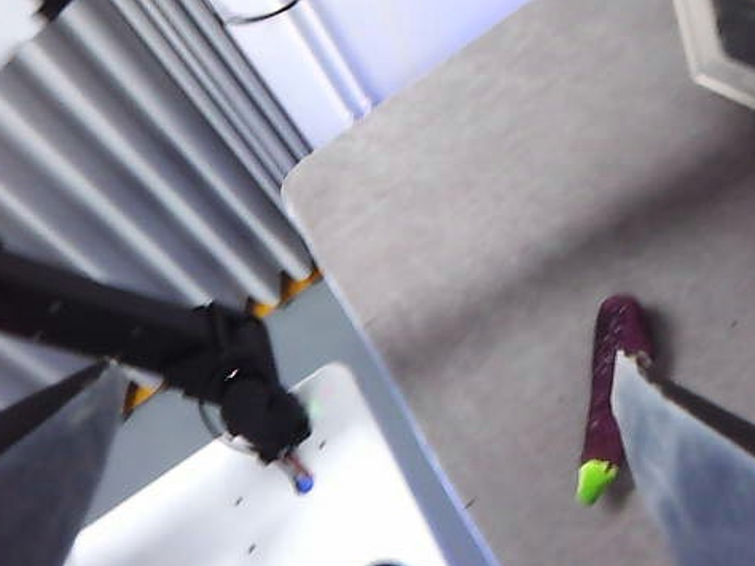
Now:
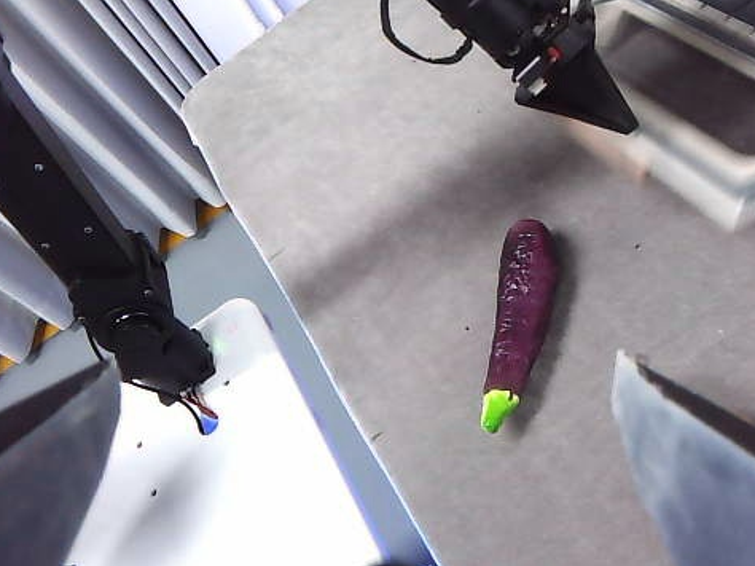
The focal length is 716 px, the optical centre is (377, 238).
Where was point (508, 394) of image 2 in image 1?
[605, 467]
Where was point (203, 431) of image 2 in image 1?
[299, 490]
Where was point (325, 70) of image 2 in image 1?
[418, 153]
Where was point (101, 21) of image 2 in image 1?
[204, 109]
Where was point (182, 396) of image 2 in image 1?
[279, 456]
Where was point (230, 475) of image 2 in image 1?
[324, 537]
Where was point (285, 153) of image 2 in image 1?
[379, 229]
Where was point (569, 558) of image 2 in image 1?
out of view
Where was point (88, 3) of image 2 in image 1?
[194, 93]
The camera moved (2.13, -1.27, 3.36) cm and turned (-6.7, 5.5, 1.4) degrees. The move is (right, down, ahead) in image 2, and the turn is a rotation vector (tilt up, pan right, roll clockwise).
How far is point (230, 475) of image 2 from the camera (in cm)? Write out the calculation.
Match in image 1: (324, 537)
Lens distortion: small
Corrected for the turn = (324, 537) rotated by (6.7, -5.5, -1.4) degrees = (264, 447)
Parallax in x = 264 − 230 = 34 px
Pixels from centre = 264 − 377 = -113 px
Depth = (focal length × move right − pixels from centre × move ahead) / parallax = (716 × 2.13 − (-113) × 3.36) / 34 = (1525.08 − (-379.68)) / 34 = 1904.76 / 34 = 56.0 cm
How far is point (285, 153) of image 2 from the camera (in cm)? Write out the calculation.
Match in image 1: (379, 229)
Lens distortion: small
Corrected for the turn = (379, 229) rotated by (6.7, -5.5, -1.4) degrees = (308, 145)
Parallax in x = 308 − 285 = 23 px
Pixels from centre = 308 − 377 = -69 px
Depth = (focal length × move right − pixels from centre × move ahead) / parallax = (716 × 2.13 − (-69) × 3.36) / 23 = (1525.08 − (-231.84)) / 23 = 1756.92 / 23 = 76.4 cm
